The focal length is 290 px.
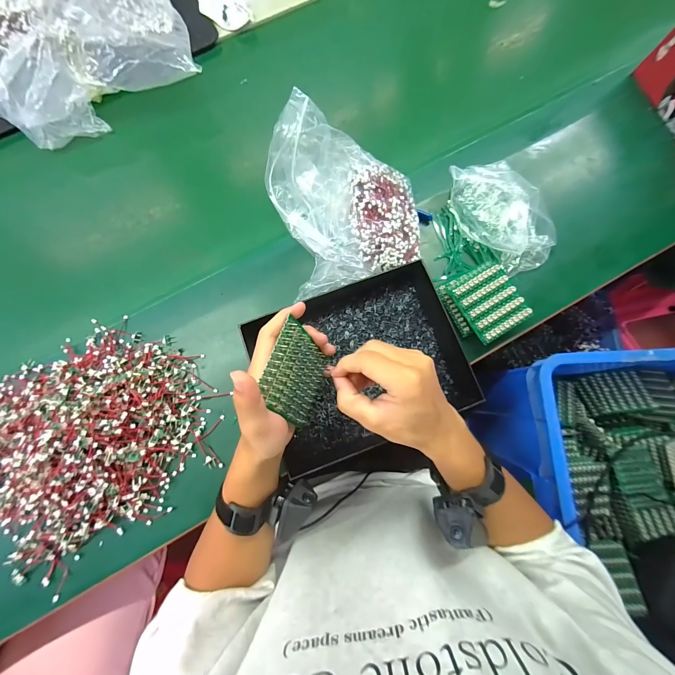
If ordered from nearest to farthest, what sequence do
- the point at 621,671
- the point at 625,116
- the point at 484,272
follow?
1. the point at 621,671
2. the point at 484,272
3. the point at 625,116

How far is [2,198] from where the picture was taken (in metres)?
0.59

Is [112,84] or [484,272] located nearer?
[484,272]

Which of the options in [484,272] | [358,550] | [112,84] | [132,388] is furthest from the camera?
[112,84]

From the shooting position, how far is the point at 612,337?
839mm

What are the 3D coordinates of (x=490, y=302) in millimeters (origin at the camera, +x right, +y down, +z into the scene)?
(208, -47, 395)

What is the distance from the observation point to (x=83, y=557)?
1.194 ft

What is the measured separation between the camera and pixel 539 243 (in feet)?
1.40

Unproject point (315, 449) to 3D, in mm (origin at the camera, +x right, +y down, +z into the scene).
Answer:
(-29, 147, 378)

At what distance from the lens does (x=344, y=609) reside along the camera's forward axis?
23.8 centimetres

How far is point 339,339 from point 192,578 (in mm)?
305

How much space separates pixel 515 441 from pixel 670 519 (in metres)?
0.24

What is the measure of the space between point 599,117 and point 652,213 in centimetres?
19.8

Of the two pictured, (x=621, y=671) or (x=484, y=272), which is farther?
(x=484, y=272)

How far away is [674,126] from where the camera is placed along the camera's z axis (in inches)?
19.00

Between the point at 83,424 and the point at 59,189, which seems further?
the point at 59,189

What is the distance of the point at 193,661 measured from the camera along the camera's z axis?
0.727 ft

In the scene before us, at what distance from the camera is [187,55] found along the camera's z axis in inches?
17.39

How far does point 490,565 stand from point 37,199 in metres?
1.01

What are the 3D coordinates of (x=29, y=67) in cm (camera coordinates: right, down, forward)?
(-43.4, -38.0, 40.8)

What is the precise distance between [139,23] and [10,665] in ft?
3.50

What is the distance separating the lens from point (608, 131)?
1.678 feet

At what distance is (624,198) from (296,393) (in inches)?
24.95
